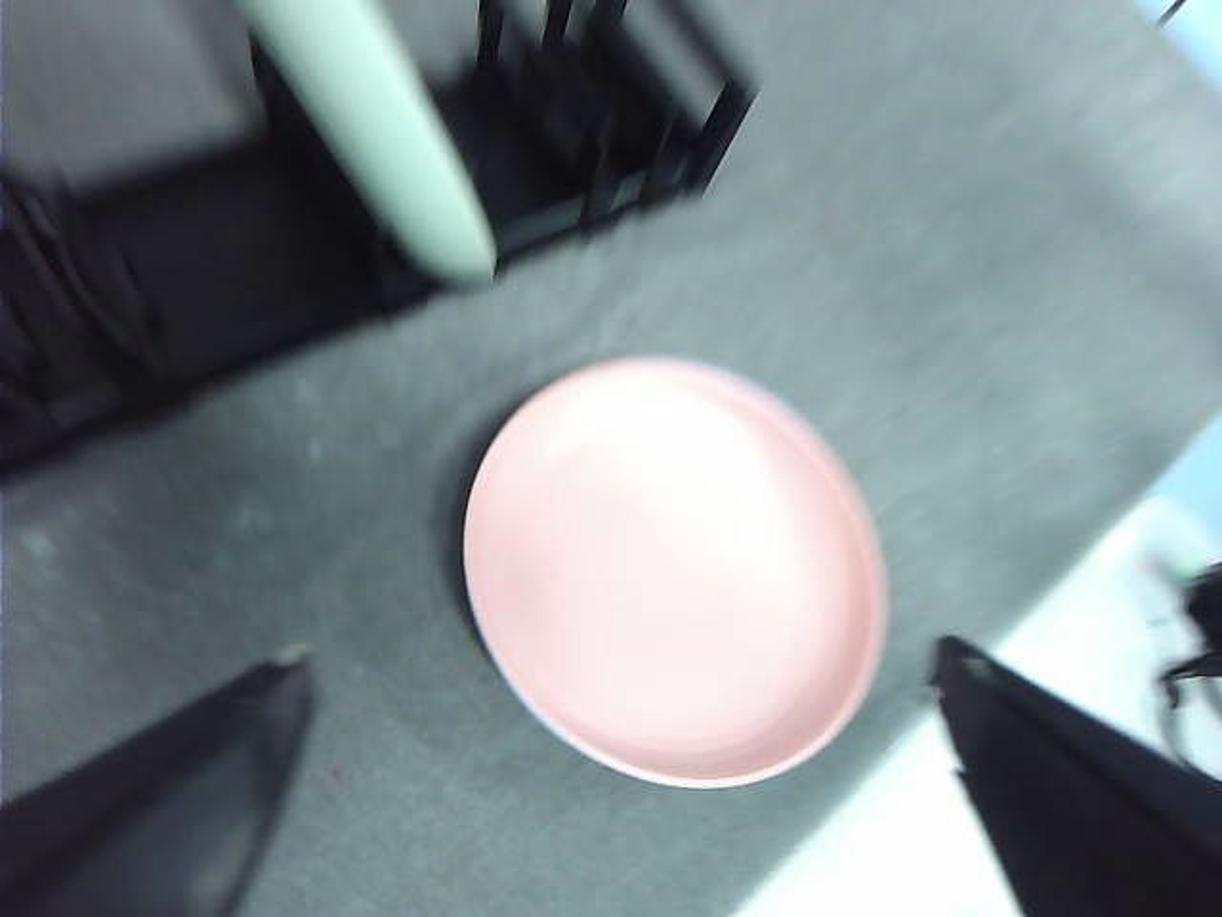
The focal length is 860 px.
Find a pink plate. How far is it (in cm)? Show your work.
Position in the image: (673, 566)
Edges: (546, 388), (803, 759)
Apparent size = √((803 − 546)² + (759 − 388)²) = 451 px
Actual size ≈ 20.3 cm
Depth = focal length × actual size ÷ apparent size = 860 × 20.3 ÷ 451 = 38.7 cm
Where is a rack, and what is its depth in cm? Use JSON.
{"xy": [193, 266], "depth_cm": 41.6}
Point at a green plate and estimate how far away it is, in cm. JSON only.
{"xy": [380, 125], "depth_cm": 28.6}
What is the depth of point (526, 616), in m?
0.39
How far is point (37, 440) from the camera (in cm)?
35.0
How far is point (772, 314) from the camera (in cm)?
51.1
